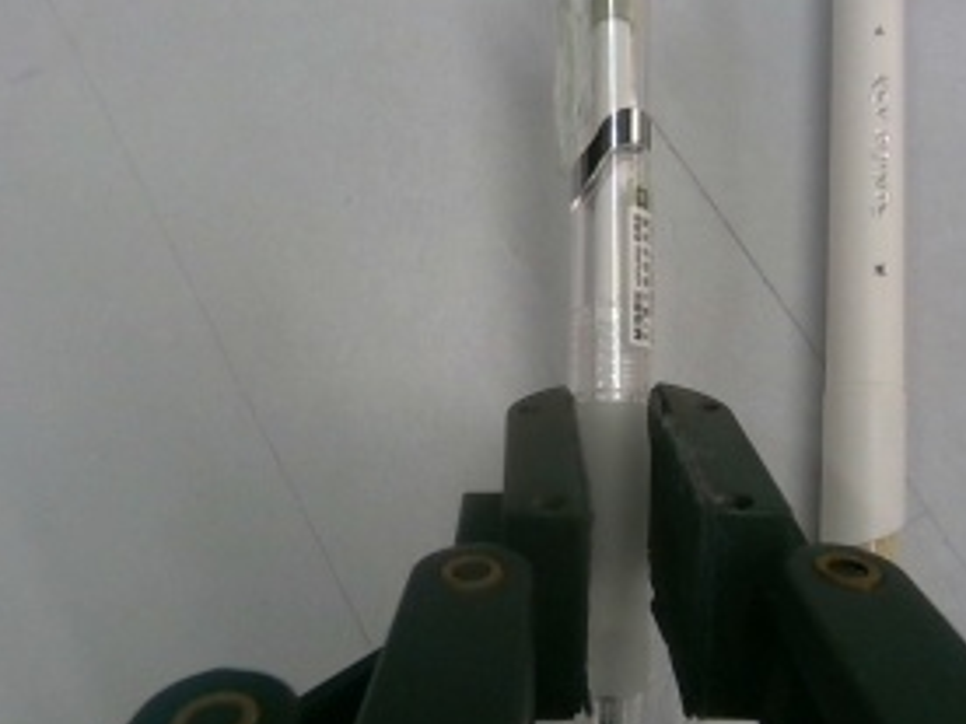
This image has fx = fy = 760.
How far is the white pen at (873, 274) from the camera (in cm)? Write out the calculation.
Actual span ≈ 1.2 cm
Edge pixels: (827, 274), (904, 274)
Apparent span = 904 − 827 = 77 px
Distance = focal length × actual span / apparent span = 760 × 1.2 / 77 = 11.8 cm
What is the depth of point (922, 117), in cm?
14.8
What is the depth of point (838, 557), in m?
0.071
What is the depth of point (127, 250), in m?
0.143
